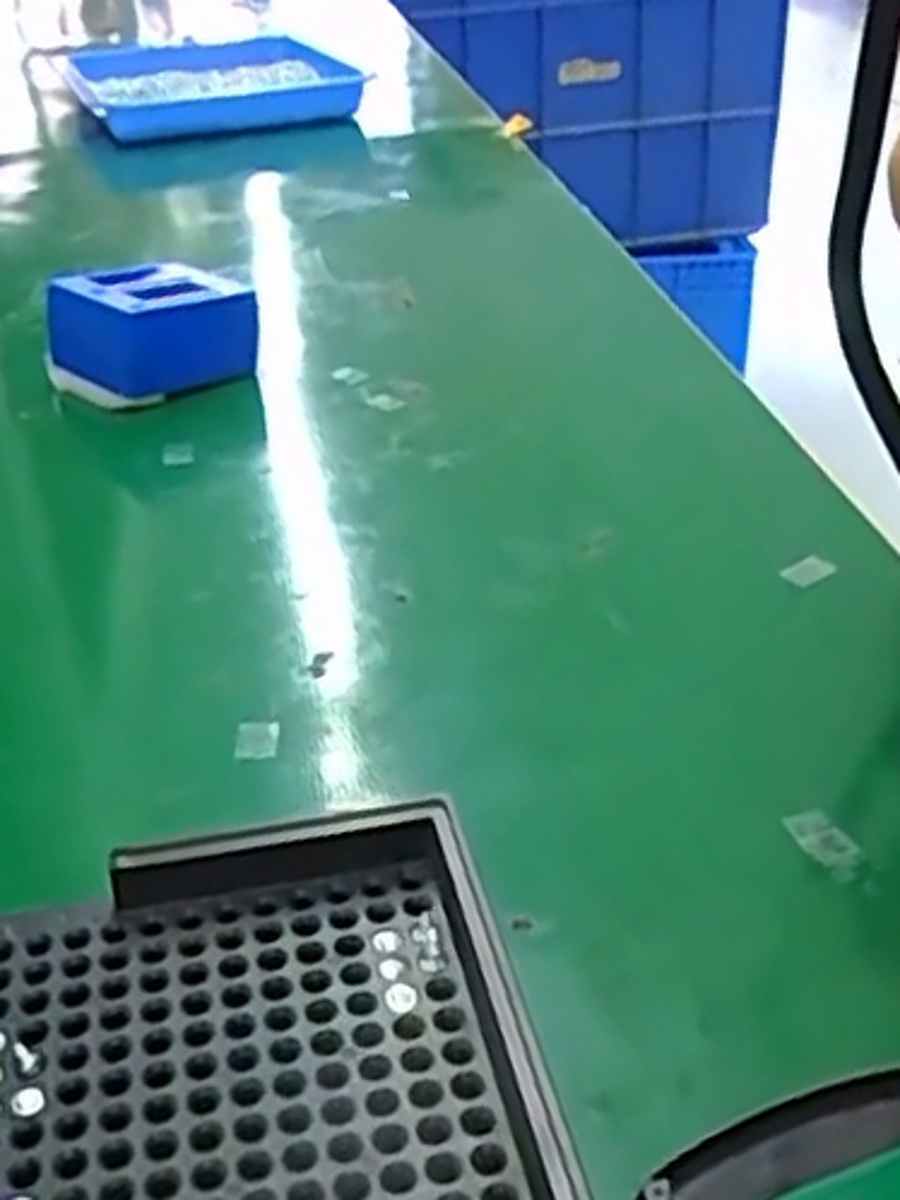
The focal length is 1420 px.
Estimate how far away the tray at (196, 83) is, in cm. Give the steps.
Endpoints: (73, 95), (365, 78)
Physical span ≈ 18.9 cm
Span in pixels = √((365 - 73)² + (95 - 78)²) = 292 px
Depth = focal length · physical span / span in pixels = 1420 · 18.9 / 292 = 91.9 cm
